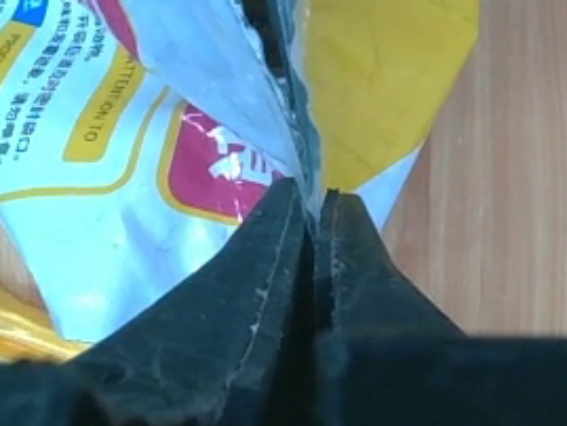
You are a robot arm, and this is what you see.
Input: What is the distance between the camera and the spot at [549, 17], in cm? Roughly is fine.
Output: 39
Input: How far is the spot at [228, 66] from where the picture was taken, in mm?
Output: 131
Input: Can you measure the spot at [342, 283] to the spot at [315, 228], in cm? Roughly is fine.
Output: 2
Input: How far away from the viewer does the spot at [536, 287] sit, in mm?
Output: 415
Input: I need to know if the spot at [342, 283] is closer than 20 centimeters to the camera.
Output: Yes.
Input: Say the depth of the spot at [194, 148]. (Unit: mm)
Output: 165
